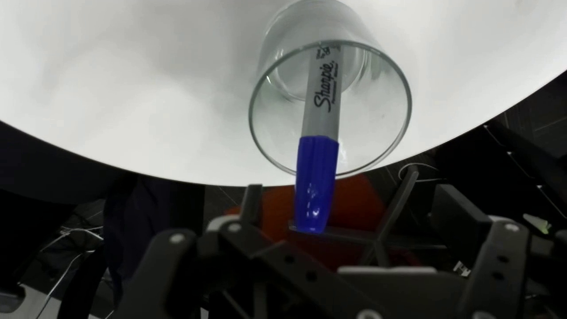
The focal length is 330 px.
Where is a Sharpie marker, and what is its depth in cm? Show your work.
Position in the image: (319, 137)
Edges: (300, 137), (338, 141)
Apparent size = √((338 - 300)² + (141 - 137)²) = 38 px
Actual size ≈ 2.1 cm
Distance = focal length · actual size / apparent size = 330 · 2.1 / 38 = 18.2 cm
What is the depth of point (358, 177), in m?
1.294
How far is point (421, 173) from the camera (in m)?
1.290
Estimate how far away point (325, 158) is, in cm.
17.4
